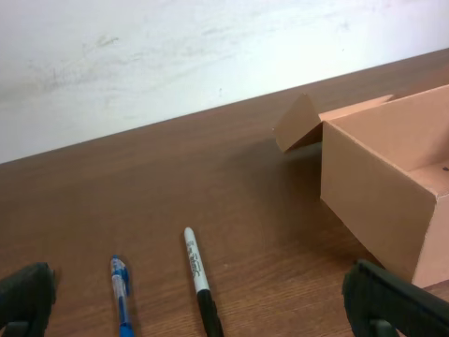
| Image-frame vertical shift to point the jaws at the marker seen at 204,302 | Down |
| gripper advance to level with the marker seen at 204,302 | 113 mm |
| jaw tip to the blue pen distance | 244 mm |
